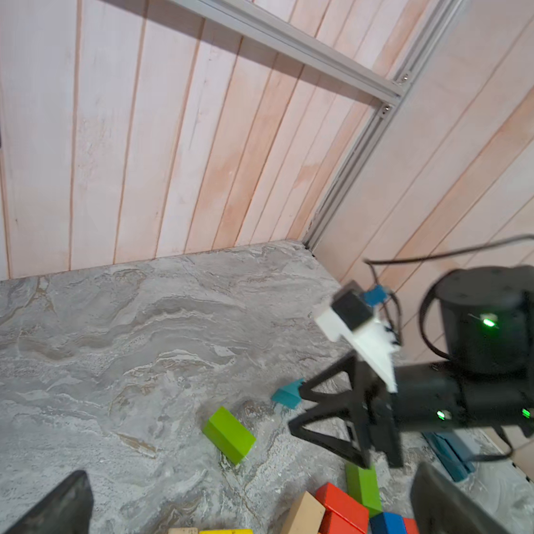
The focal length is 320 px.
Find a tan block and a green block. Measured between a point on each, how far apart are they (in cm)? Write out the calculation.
Tan block: at (306, 514), depth ~ 36.4 cm
Green block: at (226, 431), depth ~ 38.9 cm
Offset across the image ~ 12.0 cm
Depth offset = 38.9 - 36.4 = 2.5 cm
Total distance = sqrt(offset across the image**2 + depth offset**2) = sqrt(12.0**2 + 2.5**2) = 12.3 cm
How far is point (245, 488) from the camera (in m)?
0.39
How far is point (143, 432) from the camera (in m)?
0.38
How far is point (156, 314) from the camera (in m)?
0.50
